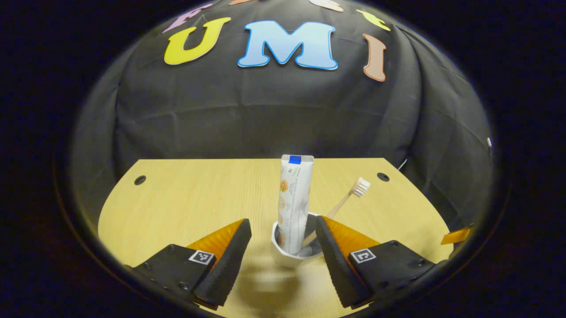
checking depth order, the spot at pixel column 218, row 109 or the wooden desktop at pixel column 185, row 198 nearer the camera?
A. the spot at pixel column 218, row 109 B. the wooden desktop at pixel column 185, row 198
B.
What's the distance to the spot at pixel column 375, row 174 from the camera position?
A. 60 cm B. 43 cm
B.
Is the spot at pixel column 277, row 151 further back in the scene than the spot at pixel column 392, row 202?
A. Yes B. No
A.
